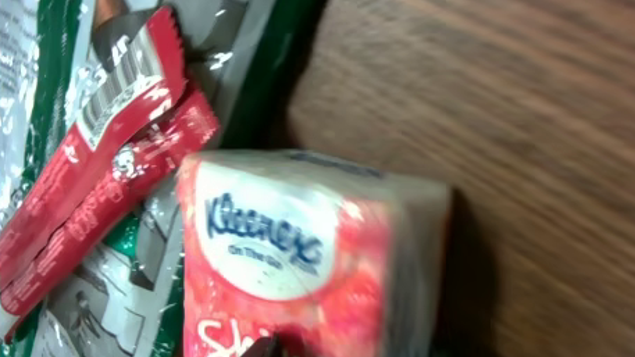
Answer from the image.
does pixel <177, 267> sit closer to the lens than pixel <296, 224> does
no
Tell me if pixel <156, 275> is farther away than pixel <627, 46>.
yes
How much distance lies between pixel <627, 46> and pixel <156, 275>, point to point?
about 12.1 centimeters
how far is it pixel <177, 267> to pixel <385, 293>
about 6.9 centimeters
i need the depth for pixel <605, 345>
about 7.8 centimeters
